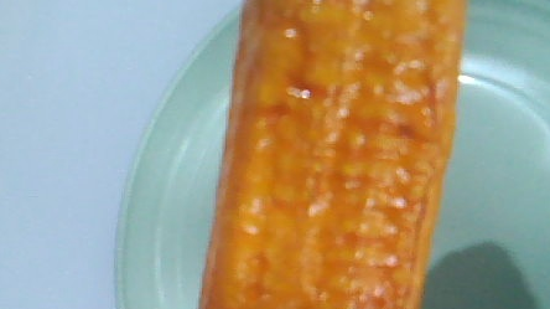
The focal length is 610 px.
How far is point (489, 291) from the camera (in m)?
0.189
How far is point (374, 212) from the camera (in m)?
0.090
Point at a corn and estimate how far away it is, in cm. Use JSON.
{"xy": [332, 230], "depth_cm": 9.0}
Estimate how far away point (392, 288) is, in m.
0.092
